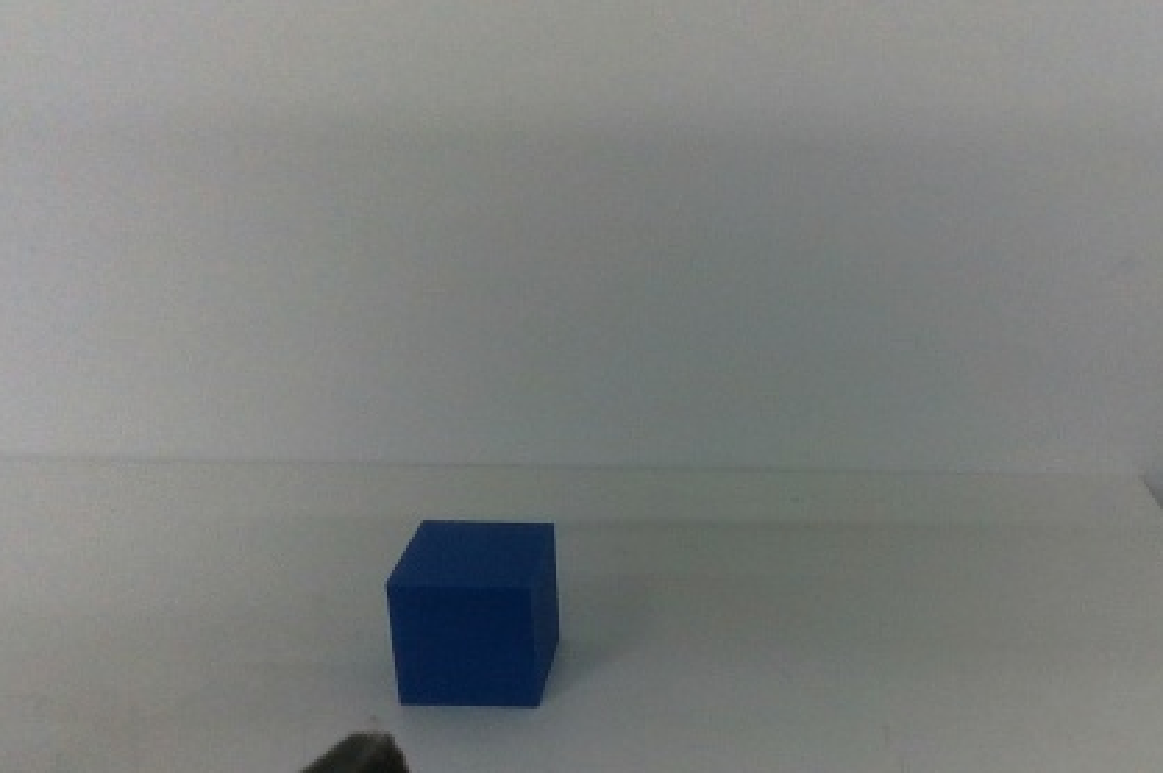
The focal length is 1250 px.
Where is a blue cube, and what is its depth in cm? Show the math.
Pixel: (471, 582)
Edges: (472, 524), (472, 704)
Size in pixels = 704 - 524 = 180 px
Actual size ≈ 6.8 cm
Distance from the camera = focal length * actual size / size in pixels = 1250 * 6.8 / 180 = 47.2 cm
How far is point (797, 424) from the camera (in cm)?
64.9
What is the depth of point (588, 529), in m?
0.598
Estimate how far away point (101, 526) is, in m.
0.595
